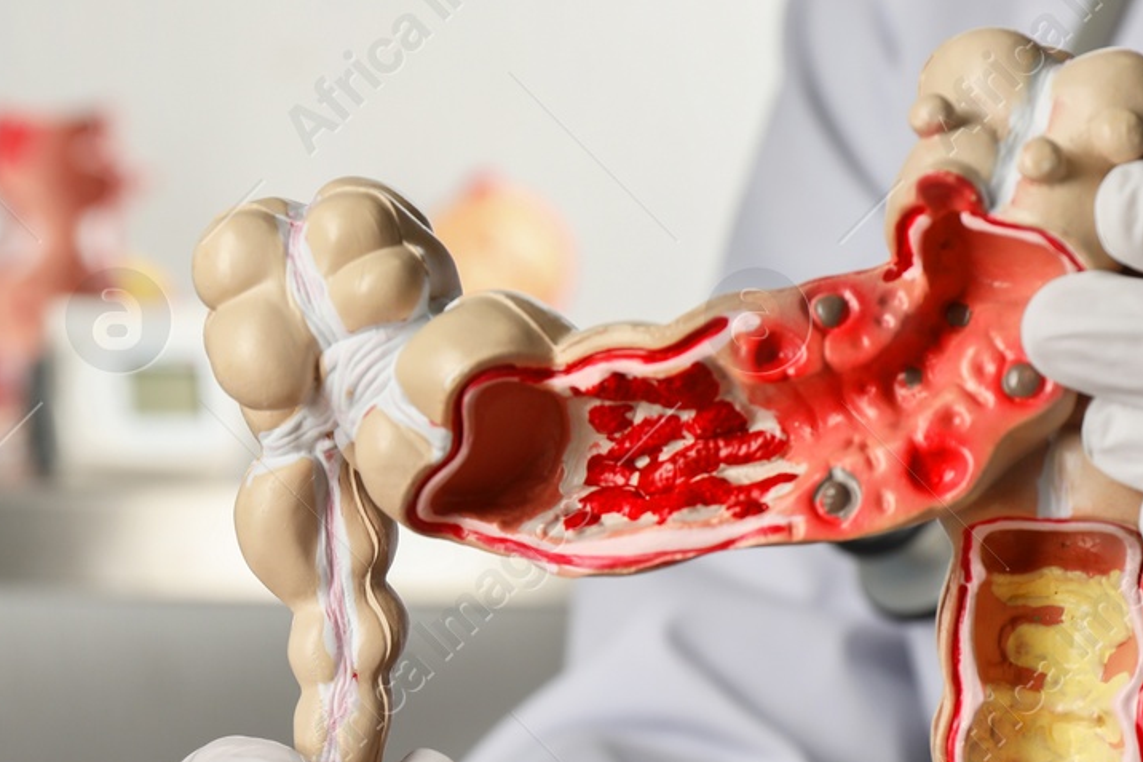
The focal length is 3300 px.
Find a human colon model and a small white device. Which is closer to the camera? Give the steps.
Human colon model: pixel (676, 492), depth ≈ 56.0 cm
Small white device: pixel (139, 390), depth ≈ 130.8 cm
Compare the depths: 56.0 < 130.8
Closer: human colon model
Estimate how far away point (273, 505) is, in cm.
59.0
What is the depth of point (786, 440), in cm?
55.7
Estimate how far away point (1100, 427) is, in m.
0.55
